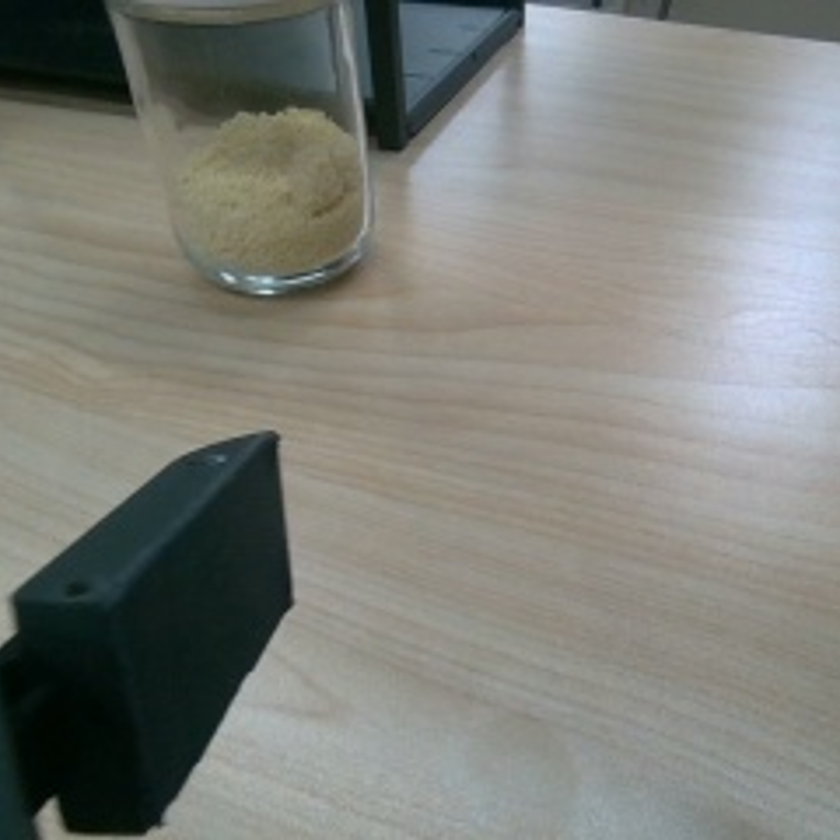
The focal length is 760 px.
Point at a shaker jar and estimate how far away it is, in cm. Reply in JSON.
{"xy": [243, 64], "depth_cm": 18.5}
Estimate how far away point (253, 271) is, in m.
0.22
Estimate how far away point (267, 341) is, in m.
0.22
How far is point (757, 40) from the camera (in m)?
0.46
